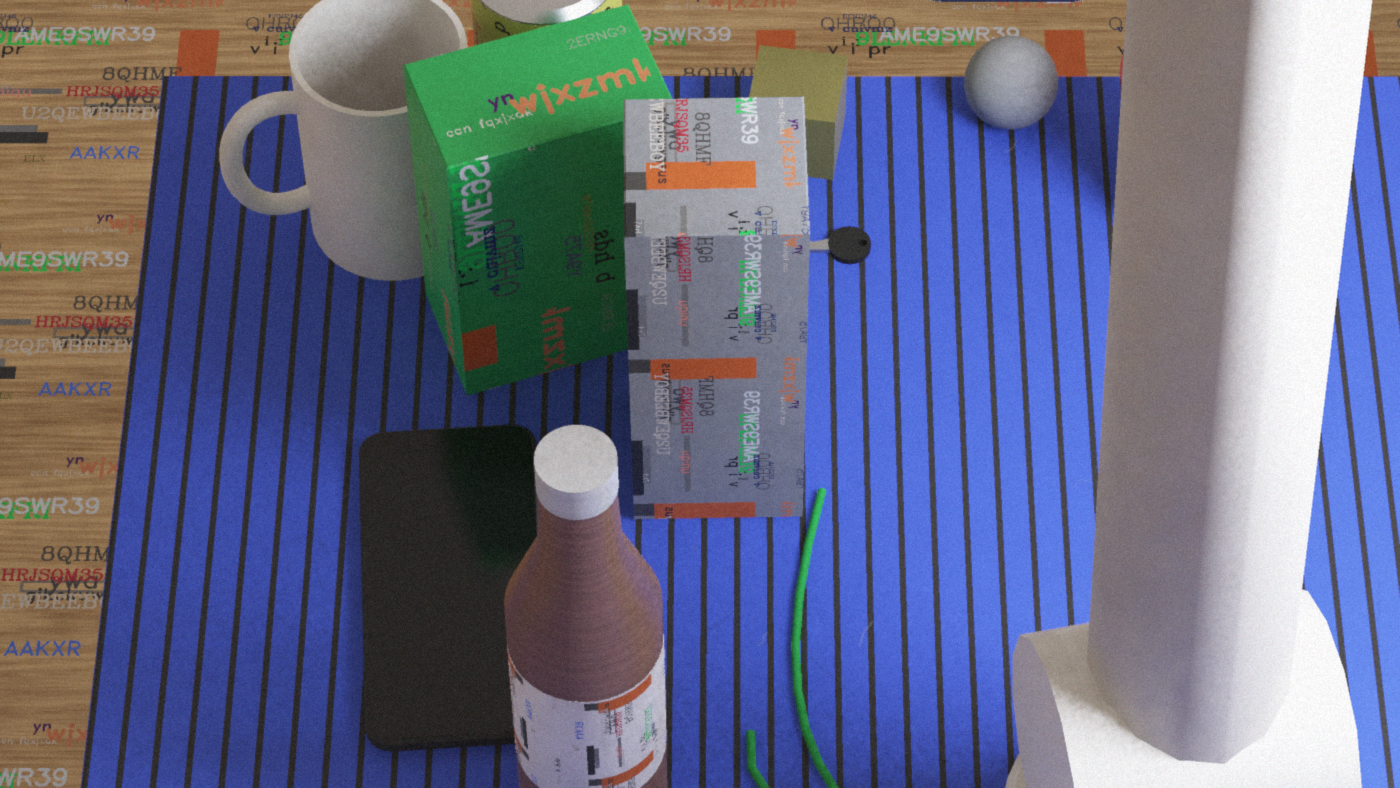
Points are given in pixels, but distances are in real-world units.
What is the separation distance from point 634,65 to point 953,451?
0.731ft

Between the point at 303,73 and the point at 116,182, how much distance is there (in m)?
1.220

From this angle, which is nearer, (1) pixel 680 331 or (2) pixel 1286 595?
(2) pixel 1286 595

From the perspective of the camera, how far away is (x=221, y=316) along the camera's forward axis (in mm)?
1747

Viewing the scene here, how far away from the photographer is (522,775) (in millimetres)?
1567

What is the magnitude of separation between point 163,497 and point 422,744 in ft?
0.567

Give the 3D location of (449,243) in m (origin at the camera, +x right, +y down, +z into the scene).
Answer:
(-0.104, -0.063, 1.644)

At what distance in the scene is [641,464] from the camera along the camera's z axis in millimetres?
1647

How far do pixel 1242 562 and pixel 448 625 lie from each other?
1.303 ft

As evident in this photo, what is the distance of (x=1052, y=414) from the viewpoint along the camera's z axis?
5.616 feet

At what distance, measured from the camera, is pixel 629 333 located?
157.5 cm

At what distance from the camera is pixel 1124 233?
129.4 cm

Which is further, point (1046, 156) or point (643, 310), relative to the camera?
point (1046, 156)

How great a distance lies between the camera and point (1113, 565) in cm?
140.2

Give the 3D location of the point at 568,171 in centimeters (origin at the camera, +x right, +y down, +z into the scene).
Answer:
(-5.4, -9.2, 162.3)

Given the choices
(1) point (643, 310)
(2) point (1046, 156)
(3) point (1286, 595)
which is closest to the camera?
(3) point (1286, 595)

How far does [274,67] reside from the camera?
2972mm

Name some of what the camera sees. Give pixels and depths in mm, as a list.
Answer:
- box [527,193]: 1625 mm
- bottle [585,631]: 1462 mm
